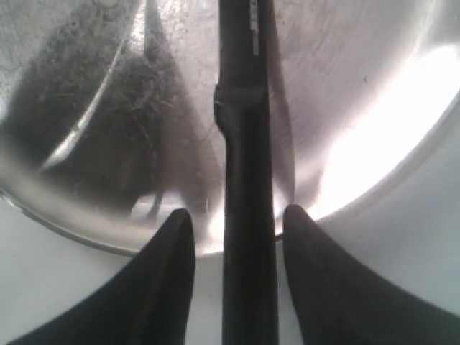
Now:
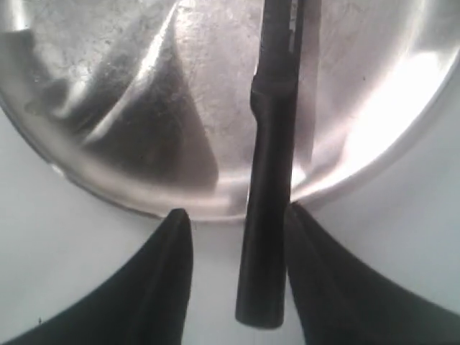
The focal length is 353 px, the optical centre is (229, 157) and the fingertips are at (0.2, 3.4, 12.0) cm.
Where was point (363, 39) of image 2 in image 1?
[365, 31]
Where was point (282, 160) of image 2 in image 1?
[259, 190]
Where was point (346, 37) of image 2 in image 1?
[344, 26]
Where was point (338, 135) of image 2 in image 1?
[331, 150]
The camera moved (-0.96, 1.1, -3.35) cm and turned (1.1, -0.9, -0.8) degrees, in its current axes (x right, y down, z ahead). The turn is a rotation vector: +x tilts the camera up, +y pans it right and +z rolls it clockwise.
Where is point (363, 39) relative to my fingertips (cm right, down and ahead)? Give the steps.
Match in image 1: (365, 31)
Lens distortion: small
Without the rotation = (365, 31) rotated by (-1.1, 0.9, 0.8) degrees = (372, 40)
Parallax in x = 372 − 363 = 9 px, too small to triangulate
Depth by eye ≈ 17.1 cm
Right of the camera = (x − centre x) × depth ÷ focal length = (363 − 229) × 17.1 ÷ 353 = 6.5 cm
Down from the camera = (y − centre y) × depth ÷ focal length = (39 − 157) × 17.1 ÷ 353 = -5.7 cm
From the fingertips = (right, down, depth) − fingertips = (6.5, -5.7, 17.1) − (0.2, 3.4, 12.0) = (6.3, -9.1, 5.1) cm
Between the fingers? no
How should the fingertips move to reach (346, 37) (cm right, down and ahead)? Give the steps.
Match in image 1: (344, 26)
Lens distortion: small
Without the rotation = (344, 26) rotated by (-1.1, 0.9, 0.8) degrees = (351, 35)
Parallax in x = 351 − 346 = 5 px, too small to triangulate
Depth by eye ≈ 17.2 cm
Right of the camera = (x − centre x) × depth ÷ focal length = (346 − 229) × 17.2 ÷ 353 = 5.7 cm
Down from the camera = (y − centre y) × depth ÷ focal length = (37 − 157) × 17.2 ÷ 353 = -5.8 cm
From the fingertips = (right, down, depth) − fingertips = (5.7, -5.8, 17.2) − (0.2, 3.4, 12.0) = (5.5, -9.2, 5.2) cm
Between the fingers? no
